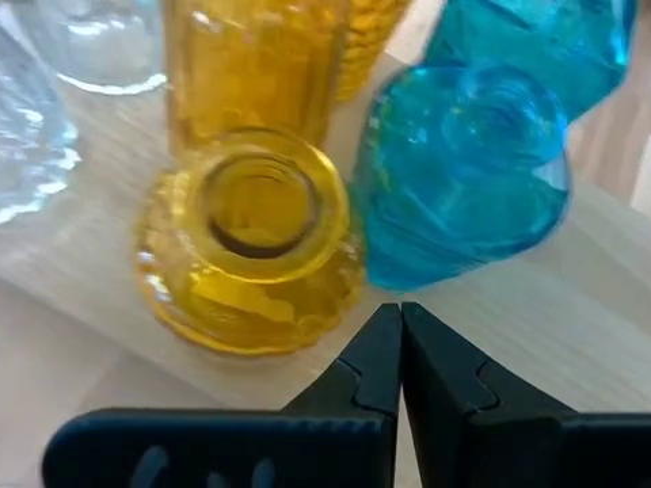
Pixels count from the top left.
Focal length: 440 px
- Say which is nearer to the lens: the amber-yellow vase at (x=248, y=236) or point (x=12, y=405).
- the amber-yellow vase at (x=248, y=236)
- Estimate the camera's range to point (x=547, y=328). Use cm.
- approx. 20.5 cm
- How much farther into the scene does point (x=632, y=217) lie than point (x=182, y=113) (cm)?
- approx. 8.9 cm
